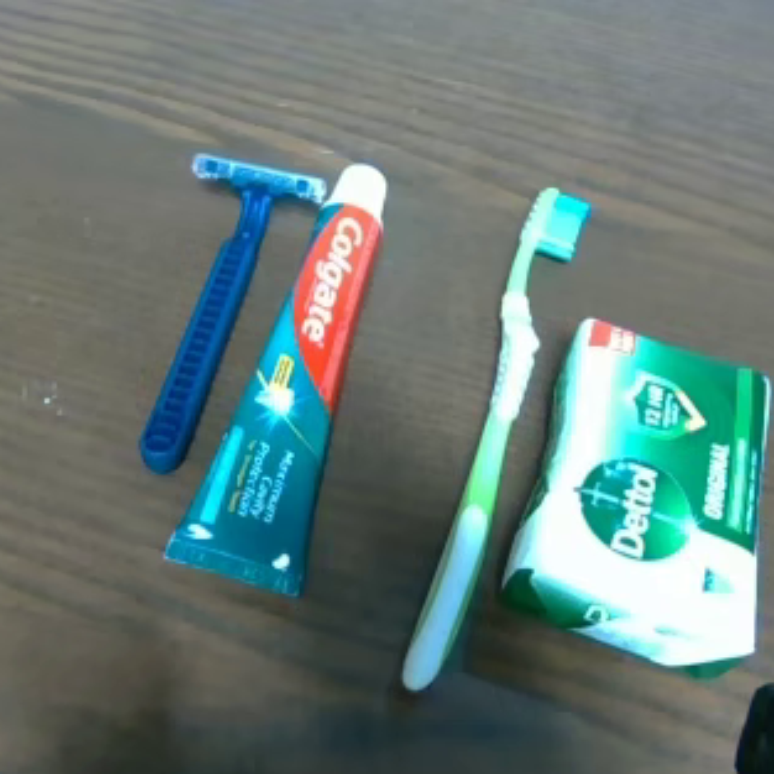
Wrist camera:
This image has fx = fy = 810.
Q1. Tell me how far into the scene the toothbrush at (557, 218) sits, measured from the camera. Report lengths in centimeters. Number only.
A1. 27.7

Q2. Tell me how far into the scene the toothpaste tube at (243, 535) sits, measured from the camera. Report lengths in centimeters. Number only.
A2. 20.3

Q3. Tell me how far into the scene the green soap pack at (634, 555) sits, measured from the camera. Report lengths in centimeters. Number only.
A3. 18.7

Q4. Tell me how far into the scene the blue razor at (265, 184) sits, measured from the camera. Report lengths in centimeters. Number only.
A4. 27.1

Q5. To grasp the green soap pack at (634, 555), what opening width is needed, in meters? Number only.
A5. 0.052

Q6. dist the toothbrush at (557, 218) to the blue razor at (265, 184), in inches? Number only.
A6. 4.0

